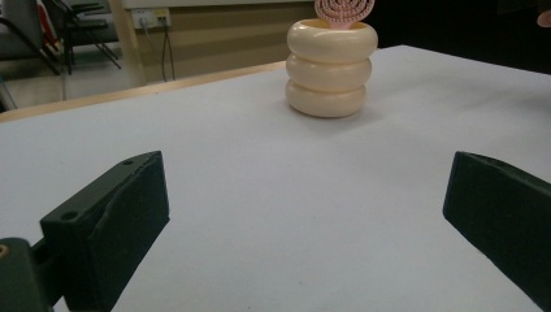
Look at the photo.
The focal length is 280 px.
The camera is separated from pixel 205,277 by 16.5 cm.
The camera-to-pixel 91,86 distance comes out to 244.9 cm.
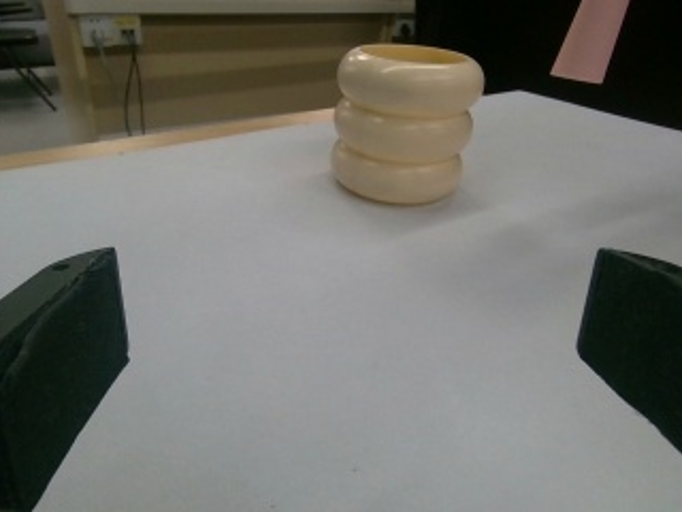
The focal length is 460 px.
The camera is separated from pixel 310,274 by 26.7 cm.
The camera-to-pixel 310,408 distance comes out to 18.7 cm.
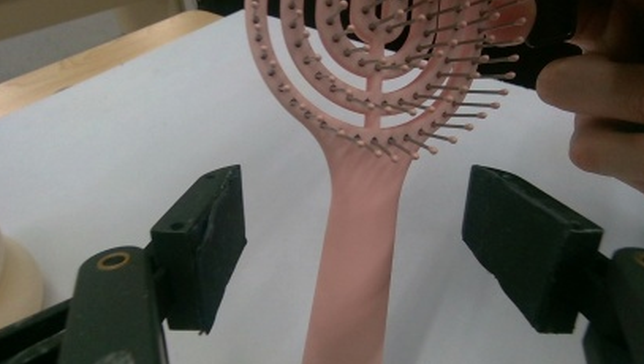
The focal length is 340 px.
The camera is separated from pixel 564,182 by 26.0 cm.
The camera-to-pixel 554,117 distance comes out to 31.8 cm.
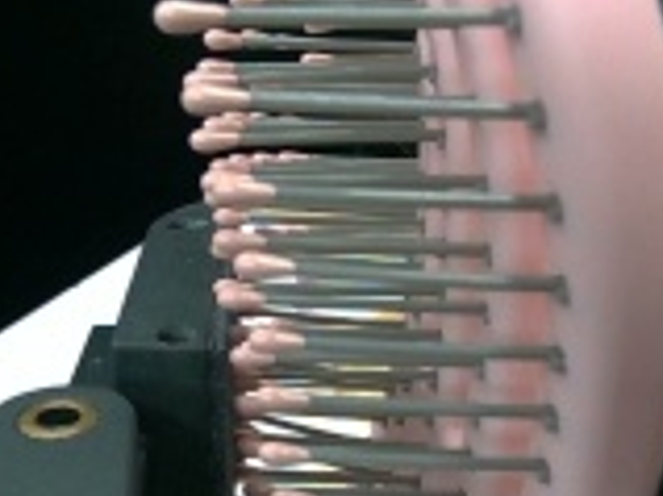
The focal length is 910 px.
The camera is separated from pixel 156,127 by 134.7 cm.
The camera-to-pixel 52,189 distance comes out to 125.9 cm.
